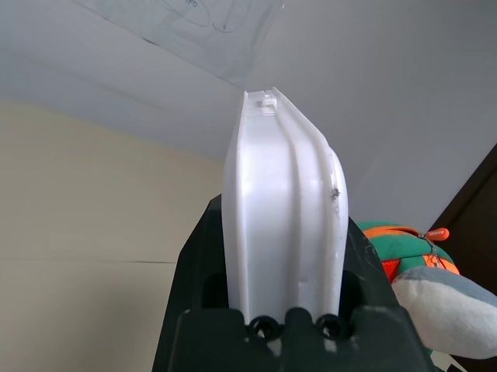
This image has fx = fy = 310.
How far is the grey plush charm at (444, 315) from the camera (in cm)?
27.0
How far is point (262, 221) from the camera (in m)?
0.07
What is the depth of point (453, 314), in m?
0.25
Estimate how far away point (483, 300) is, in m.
0.25
